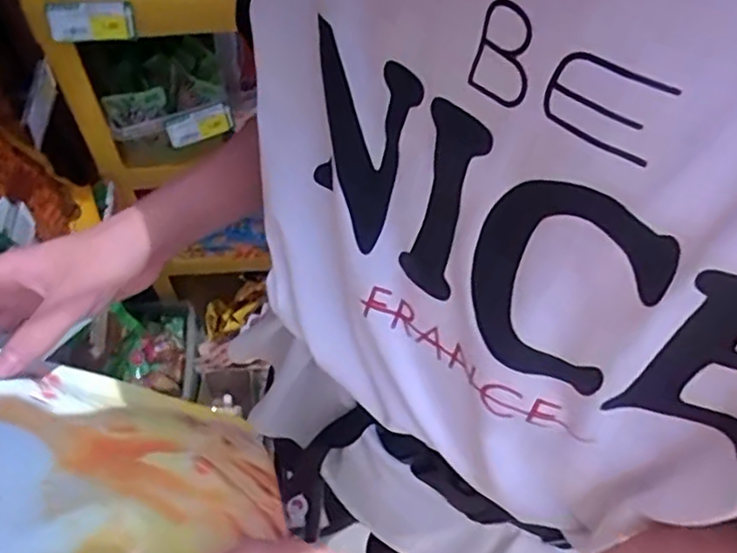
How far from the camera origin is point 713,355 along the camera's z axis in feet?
0.818

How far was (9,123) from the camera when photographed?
0.660m

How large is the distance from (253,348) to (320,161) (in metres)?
0.226

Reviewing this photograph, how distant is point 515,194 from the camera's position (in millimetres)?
254

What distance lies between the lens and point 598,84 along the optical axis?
20.6 centimetres

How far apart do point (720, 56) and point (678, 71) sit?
0.011 metres

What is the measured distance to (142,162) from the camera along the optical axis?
0.875 metres

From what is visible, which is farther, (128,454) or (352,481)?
(352,481)

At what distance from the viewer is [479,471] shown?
0.362m

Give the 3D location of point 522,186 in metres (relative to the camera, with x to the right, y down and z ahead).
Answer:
(0.056, -0.034, 0.250)

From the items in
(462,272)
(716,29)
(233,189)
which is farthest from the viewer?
(233,189)

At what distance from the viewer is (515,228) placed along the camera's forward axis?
0.264 m

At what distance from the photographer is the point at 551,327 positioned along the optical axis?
10.90 inches

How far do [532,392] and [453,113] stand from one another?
0.427 ft

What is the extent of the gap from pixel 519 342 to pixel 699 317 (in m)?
0.075

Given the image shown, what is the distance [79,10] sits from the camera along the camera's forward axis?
0.614 metres

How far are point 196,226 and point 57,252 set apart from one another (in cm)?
9.3

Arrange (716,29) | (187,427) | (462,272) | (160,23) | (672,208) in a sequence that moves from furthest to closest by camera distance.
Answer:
1. (160,23)
2. (187,427)
3. (462,272)
4. (672,208)
5. (716,29)

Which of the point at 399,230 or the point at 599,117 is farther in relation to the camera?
the point at 399,230

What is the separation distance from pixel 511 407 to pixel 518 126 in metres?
0.141

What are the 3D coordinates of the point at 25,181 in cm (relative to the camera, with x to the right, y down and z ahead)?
(-42.1, -11.6, 74.4)

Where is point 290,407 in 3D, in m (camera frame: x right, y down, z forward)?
(-0.063, 0.103, 0.512)

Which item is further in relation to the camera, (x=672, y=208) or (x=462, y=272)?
(x=462, y=272)
